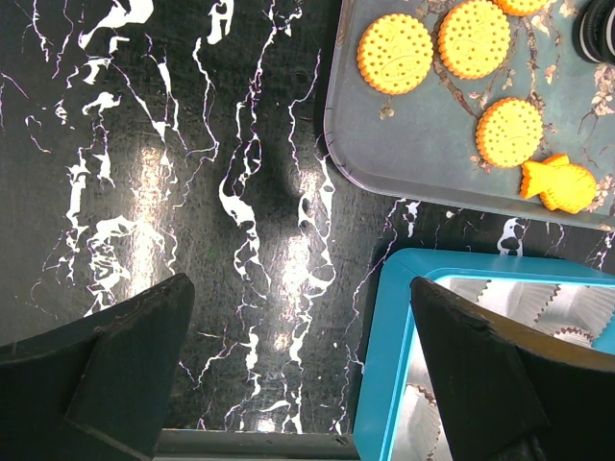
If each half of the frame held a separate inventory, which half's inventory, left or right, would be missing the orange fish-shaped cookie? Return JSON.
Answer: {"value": "left"}
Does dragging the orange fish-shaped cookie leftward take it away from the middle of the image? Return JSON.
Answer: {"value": "no"}
